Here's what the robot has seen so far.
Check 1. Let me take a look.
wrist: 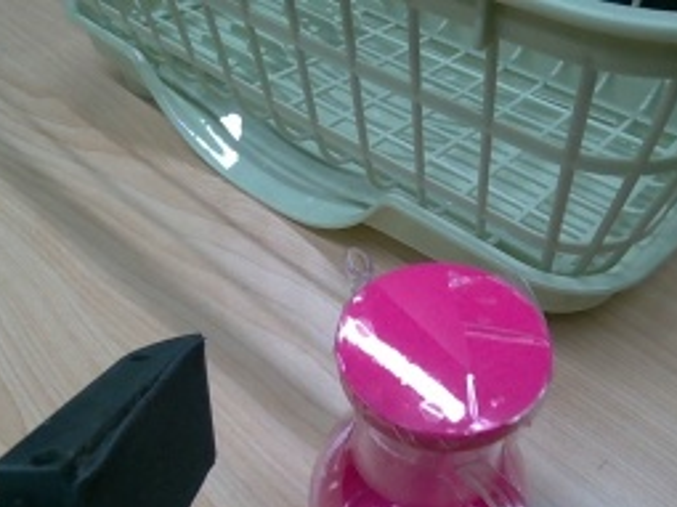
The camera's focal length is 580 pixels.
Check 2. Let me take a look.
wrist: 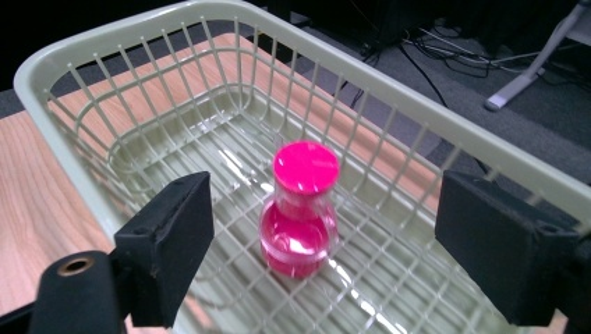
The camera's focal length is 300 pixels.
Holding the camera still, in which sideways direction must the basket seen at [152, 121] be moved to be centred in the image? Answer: Right
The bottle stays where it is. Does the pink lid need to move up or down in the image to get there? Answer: Down
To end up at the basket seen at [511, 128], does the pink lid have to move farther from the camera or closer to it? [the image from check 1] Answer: Farther
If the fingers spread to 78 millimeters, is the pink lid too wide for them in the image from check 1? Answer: No
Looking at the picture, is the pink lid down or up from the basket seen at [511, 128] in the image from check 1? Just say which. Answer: Down
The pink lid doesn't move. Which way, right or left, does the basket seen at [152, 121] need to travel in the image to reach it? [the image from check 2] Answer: Right
